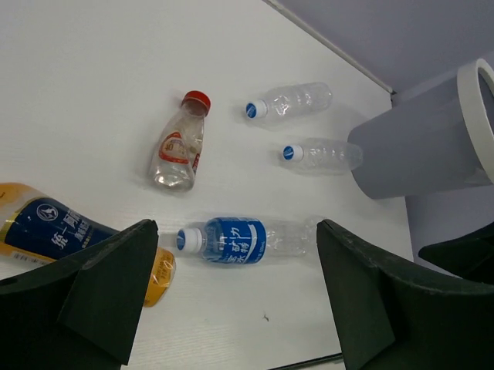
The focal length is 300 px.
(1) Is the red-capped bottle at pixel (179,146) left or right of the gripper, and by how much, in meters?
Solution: left by 0.078 m
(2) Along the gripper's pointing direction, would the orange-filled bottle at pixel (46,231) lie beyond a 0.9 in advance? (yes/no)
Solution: yes
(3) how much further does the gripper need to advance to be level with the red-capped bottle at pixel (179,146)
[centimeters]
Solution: 19.1 cm
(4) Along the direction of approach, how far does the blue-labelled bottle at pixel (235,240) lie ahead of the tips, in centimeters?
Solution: 10.7 cm
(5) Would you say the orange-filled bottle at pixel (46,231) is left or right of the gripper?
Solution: left
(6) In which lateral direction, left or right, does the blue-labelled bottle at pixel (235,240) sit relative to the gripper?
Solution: left
